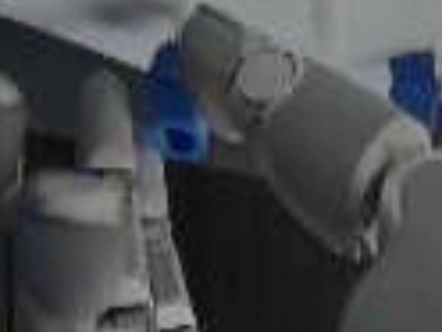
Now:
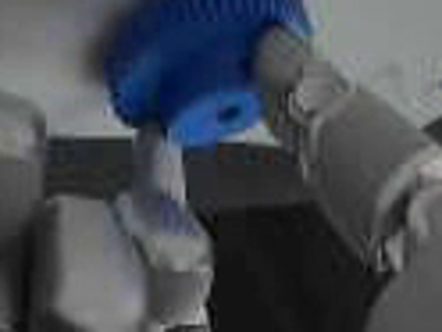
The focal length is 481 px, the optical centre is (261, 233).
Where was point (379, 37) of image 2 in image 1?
out of view
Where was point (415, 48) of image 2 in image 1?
out of view
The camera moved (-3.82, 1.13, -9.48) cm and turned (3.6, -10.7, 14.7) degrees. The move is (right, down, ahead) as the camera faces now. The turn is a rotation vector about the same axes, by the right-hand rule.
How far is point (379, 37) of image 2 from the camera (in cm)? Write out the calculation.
Match in image 1: out of view, so can't triangulate
Depth ≈ 18.8 cm
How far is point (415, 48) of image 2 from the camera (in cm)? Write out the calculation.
Match in image 1: out of view, so can't triangulate
Depth ≈ 21.1 cm
